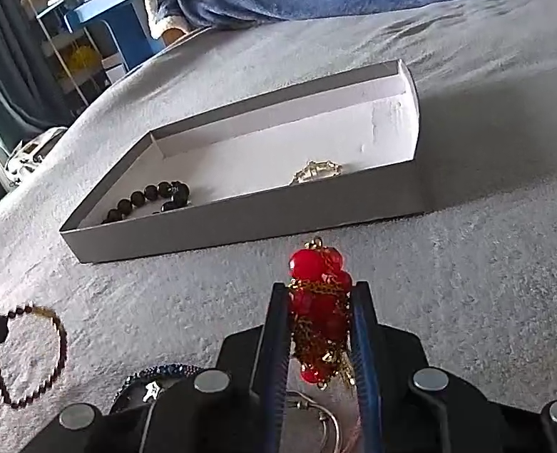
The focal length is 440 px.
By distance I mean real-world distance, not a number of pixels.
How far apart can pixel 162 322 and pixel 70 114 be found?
219.1cm

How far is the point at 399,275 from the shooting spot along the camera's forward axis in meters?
0.225

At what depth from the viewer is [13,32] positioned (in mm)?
1773

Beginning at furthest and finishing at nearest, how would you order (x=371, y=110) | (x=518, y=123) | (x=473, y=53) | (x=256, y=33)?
(x=256, y=33), (x=473, y=53), (x=371, y=110), (x=518, y=123)

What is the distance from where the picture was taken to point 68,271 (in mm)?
364

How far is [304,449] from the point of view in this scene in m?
0.166

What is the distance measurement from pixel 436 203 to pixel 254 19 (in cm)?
90.8

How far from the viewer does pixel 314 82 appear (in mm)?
411

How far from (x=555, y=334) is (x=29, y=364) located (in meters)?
0.327

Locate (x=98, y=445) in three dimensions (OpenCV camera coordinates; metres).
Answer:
(-0.033, 0.040, 0.067)

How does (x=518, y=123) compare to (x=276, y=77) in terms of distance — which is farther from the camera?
(x=276, y=77)

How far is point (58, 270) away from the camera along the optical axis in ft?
1.224

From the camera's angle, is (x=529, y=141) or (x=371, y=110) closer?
(x=529, y=141)

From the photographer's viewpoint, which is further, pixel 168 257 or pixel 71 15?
pixel 71 15

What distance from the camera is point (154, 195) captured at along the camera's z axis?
16.00 inches

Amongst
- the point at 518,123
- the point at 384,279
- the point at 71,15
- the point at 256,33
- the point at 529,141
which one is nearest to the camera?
the point at 384,279

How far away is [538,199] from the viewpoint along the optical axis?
0.223m

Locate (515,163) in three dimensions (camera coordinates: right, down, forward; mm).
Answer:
(157, -40, 259)

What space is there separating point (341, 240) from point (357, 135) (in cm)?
13.1

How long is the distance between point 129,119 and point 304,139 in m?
0.433

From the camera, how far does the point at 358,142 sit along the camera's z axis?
13.94 inches

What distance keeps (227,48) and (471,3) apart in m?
0.520

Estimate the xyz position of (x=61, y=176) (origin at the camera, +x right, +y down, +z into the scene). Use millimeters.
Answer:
(-319, -67, 586)
